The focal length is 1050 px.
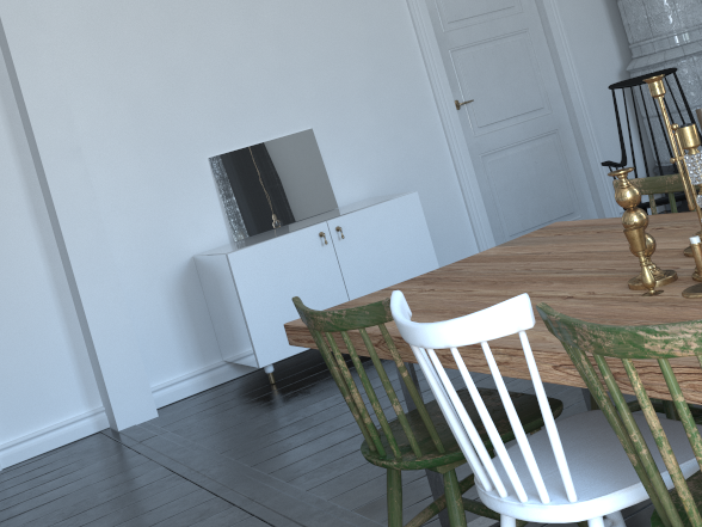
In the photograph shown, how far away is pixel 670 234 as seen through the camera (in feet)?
8.92

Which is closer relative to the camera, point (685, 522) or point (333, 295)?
point (685, 522)

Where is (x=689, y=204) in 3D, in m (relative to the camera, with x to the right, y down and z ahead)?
(0.76, -0.13, 2.40)

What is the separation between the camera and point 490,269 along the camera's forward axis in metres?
2.97

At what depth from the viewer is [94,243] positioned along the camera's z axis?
549 cm

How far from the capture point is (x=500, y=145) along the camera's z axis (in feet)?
23.0

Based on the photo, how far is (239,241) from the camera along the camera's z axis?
28.7 ft

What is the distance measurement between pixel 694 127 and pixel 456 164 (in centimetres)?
462

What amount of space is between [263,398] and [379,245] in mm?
1081

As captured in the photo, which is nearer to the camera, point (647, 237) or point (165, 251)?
point (647, 237)

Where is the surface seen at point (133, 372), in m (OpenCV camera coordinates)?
(-1.15, 0.57, 5.58)

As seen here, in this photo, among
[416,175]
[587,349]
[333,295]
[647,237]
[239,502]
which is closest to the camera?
[587,349]

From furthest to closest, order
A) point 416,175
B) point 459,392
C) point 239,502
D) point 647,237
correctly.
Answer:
point 416,175 → point 239,502 → point 459,392 → point 647,237

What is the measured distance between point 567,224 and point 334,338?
100 centimetres

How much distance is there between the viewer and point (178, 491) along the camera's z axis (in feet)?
14.0

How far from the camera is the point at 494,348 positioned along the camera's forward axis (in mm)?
2097

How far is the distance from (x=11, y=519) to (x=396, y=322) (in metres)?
3.02

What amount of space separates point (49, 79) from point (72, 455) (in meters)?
1.92

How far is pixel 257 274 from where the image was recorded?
5525mm

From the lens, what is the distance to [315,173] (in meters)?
6.27

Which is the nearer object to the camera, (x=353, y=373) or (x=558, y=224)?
(x=558, y=224)

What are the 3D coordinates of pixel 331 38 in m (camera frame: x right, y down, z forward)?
(-0.12, -1.38, 6.37)

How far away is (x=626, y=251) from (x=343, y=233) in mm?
3171
